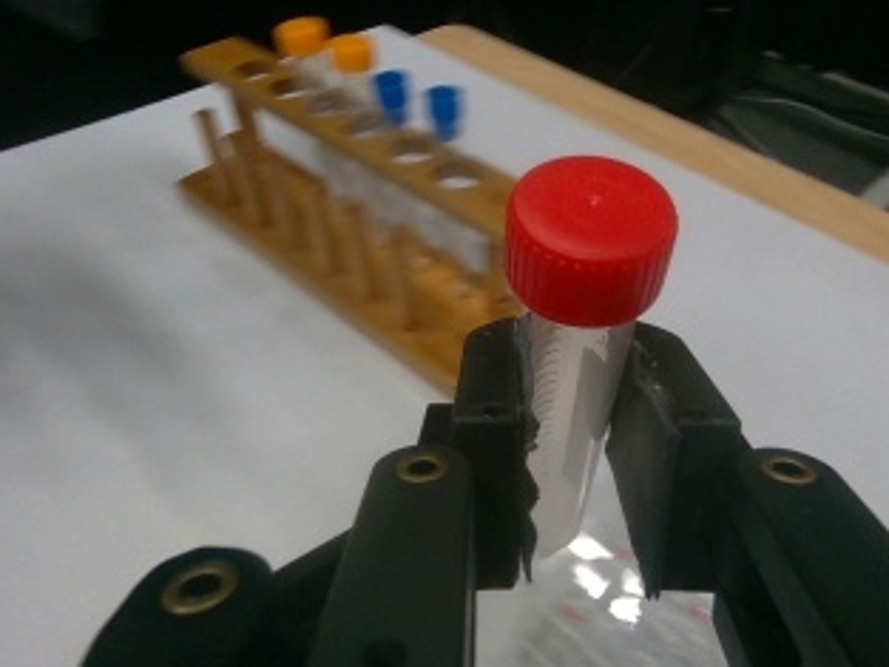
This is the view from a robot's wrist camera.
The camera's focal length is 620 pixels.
- estimated depth of the red cap located at (589, 225): 6.1cm.
- the red cap located at (589, 225)–the orange cap located at (302, 35) distance: 27.7cm.
- distance from camera to the orange cap located at (302, 35): 28.3cm.
- the red cap located at (589, 225) measured width: 1.7cm.
